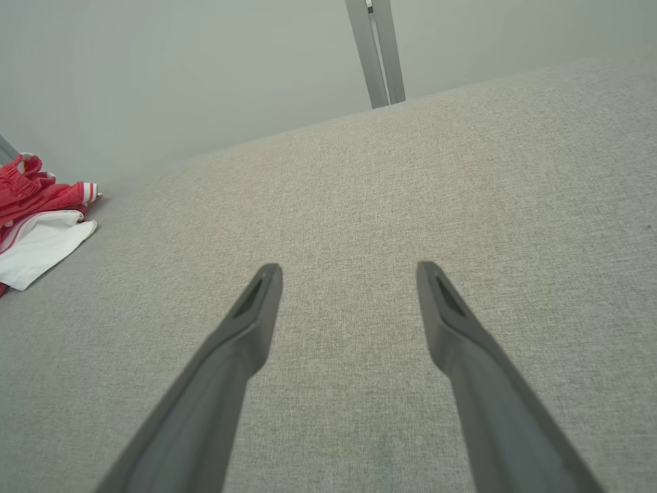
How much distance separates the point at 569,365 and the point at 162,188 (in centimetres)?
48.6

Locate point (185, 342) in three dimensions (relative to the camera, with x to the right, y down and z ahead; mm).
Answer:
(-110, 74, 261)

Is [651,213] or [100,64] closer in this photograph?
[651,213]

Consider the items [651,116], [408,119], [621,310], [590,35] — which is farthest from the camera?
[590,35]

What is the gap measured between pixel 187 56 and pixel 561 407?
2.758ft

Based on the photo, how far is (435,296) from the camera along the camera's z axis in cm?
9.2

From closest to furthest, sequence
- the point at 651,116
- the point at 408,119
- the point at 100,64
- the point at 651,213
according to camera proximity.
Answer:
the point at 651,213, the point at 651,116, the point at 408,119, the point at 100,64

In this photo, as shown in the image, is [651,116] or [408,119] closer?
[651,116]

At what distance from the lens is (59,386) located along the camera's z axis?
0.917 feet

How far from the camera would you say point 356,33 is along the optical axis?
648mm

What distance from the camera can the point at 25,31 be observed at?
2.287 ft

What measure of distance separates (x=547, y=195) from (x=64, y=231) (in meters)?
0.553

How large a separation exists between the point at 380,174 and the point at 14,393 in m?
0.387

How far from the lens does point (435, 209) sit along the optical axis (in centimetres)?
26.5

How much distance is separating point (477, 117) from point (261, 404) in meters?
0.330

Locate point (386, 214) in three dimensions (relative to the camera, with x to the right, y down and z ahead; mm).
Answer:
(48, -26, 278)

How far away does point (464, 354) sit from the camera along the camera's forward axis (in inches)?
3.01

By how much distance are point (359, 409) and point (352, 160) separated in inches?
9.66

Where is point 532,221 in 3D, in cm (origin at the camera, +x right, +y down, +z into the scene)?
(14.2, -1.7, 23.1)

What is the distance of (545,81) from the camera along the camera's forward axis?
36.1 cm

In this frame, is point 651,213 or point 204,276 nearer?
point 651,213

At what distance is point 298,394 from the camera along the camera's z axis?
0.681 ft

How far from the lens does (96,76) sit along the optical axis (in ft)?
2.486
